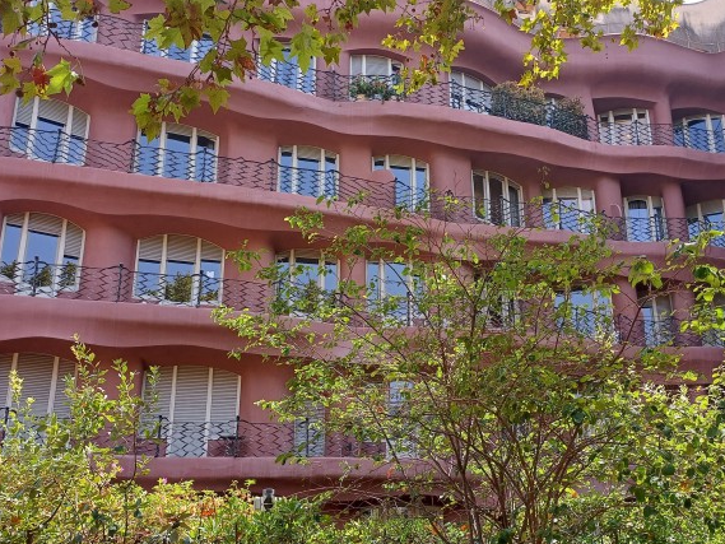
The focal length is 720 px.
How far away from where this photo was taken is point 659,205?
22.8 m

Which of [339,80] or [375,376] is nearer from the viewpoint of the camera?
[375,376]

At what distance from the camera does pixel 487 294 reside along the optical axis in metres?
6.20

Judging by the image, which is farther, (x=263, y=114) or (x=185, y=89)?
(x=263, y=114)

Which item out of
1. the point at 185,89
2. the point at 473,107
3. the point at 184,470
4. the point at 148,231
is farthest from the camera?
the point at 473,107

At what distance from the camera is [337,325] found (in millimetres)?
6955

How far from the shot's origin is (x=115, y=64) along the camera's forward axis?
16805mm

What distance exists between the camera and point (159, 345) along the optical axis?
1565 centimetres

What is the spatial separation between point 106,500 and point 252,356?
994cm

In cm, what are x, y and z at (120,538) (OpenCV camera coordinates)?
(-204, 226, 619)

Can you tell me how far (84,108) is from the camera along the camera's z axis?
17.5 metres

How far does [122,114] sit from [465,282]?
12915mm

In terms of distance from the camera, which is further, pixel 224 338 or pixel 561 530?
pixel 224 338

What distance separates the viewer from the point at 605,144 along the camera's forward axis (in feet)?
70.8

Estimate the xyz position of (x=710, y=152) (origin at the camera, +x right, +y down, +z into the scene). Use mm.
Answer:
(11088, -3819, 22581)

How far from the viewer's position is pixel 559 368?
19.3ft

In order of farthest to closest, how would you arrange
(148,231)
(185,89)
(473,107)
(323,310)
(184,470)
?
(473,107), (148,231), (184,470), (323,310), (185,89)

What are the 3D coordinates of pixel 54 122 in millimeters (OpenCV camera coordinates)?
(-7014, -3391, 17056)

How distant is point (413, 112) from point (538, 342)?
13.6 metres

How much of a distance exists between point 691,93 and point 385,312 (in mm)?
20980

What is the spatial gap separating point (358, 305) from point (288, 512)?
204cm

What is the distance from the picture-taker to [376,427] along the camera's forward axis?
6.41m

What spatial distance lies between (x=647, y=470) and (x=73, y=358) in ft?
43.6
